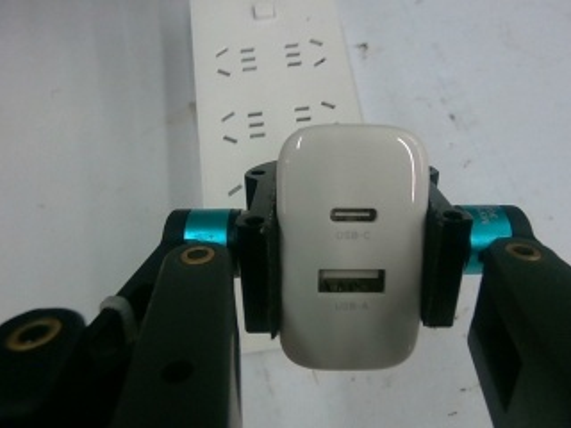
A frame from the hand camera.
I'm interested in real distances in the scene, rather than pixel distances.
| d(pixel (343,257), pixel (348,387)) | 15 centimetres |
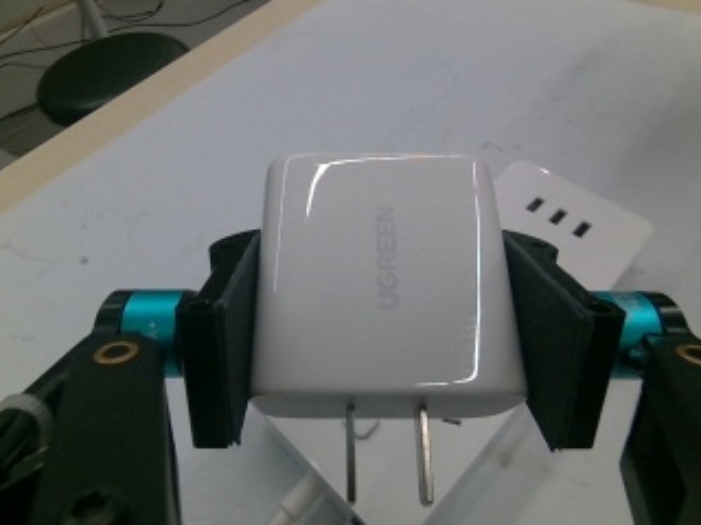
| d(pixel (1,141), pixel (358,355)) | 180 centimetres |
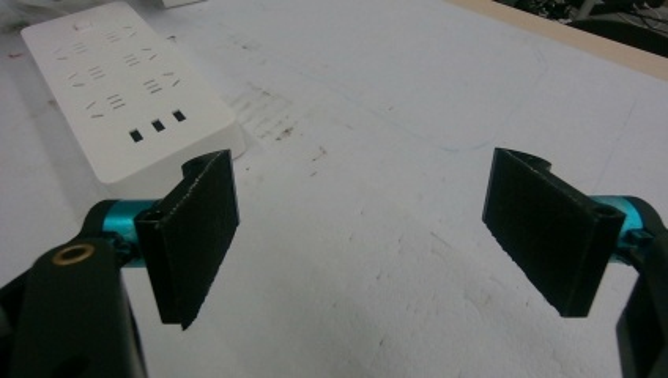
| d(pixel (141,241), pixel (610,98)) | 34 centimetres |
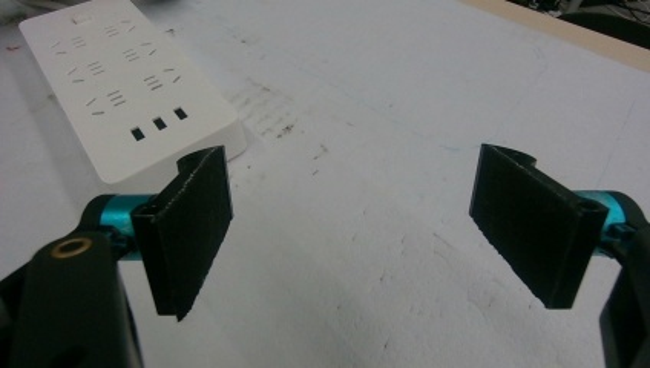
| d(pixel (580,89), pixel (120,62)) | 36 centimetres |
